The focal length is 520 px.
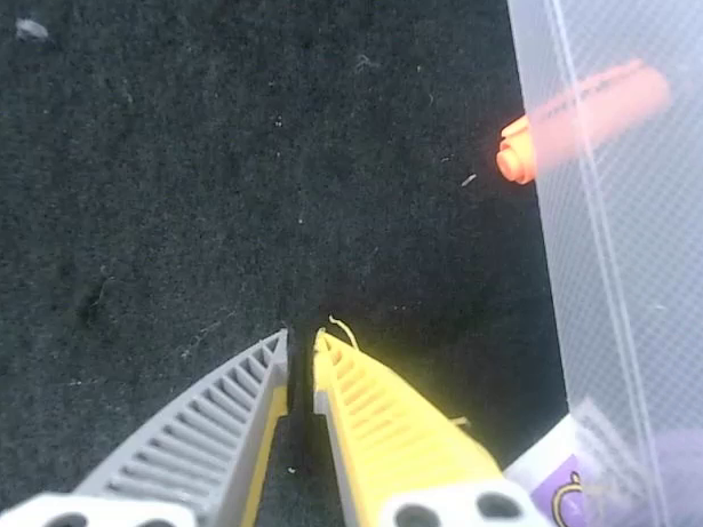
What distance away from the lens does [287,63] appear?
13.8cm

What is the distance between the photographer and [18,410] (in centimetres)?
13.7

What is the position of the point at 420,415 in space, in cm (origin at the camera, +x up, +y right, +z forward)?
(-2.8, 1.2, 9.5)

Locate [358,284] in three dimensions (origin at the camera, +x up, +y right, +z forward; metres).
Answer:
(-0.005, 0.002, 0.135)

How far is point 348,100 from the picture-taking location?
0.450ft

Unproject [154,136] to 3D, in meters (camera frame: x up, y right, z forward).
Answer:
(0.034, -0.053, 0.139)

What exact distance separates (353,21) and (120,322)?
0.10m

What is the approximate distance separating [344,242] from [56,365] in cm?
8.3

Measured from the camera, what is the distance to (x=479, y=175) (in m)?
0.14

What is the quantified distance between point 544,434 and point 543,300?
3.3 centimetres

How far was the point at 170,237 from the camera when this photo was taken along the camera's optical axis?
0.450 feet

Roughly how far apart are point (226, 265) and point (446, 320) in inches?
2.31

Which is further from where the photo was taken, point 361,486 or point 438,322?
point 438,322

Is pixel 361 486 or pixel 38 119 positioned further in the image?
pixel 38 119

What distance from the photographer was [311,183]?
13.6cm

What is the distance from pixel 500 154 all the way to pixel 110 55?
10.8 centimetres

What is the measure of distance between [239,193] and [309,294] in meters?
0.03

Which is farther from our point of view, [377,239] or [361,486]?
[377,239]

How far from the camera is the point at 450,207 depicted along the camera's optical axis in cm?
13.5

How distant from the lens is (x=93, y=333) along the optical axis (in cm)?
13.7

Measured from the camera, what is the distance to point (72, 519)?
71 mm
